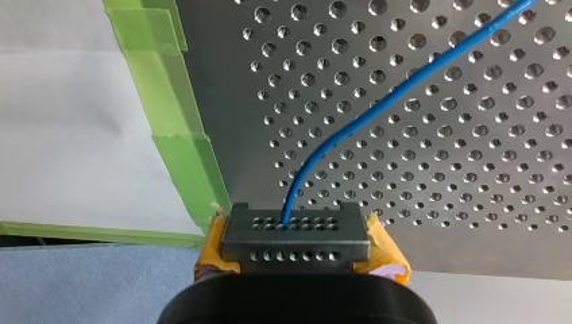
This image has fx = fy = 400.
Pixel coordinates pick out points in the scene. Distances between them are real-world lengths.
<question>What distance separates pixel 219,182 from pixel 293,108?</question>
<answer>The 3D distance between pixel 219,182 and pixel 293,108 comes to 10.3 cm.</answer>
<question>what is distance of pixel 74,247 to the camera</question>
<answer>The camera's distance to pixel 74,247 comes out to 44.4 cm.</answer>
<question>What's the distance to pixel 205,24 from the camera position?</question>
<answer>Pixel 205,24 has a depth from the camera of 23.3 cm.</answer>
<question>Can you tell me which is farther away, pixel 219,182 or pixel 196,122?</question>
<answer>Checking pixel 219,182 against pixel 196,122, the farther from the camera turns out to be pixel 219,182.</answer>
